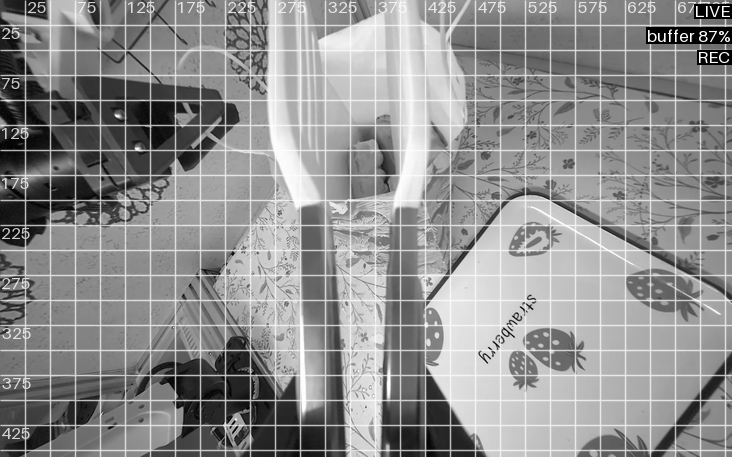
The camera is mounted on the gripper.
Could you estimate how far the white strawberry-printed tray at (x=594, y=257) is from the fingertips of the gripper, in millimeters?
~392 mm
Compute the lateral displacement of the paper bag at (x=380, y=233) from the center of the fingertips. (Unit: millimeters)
21 mm right
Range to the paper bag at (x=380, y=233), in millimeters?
~262 mm
